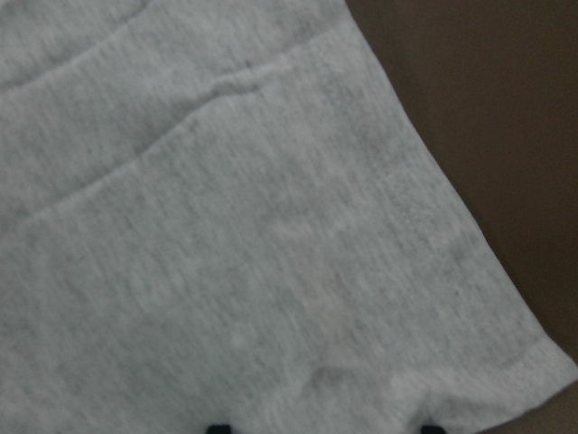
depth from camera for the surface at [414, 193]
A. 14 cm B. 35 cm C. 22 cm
A
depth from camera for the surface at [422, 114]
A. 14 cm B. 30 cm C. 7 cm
A
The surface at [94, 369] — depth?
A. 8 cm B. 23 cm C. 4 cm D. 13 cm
D
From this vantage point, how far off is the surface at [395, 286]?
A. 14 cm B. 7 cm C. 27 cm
A
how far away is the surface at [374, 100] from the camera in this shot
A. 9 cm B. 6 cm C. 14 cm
C
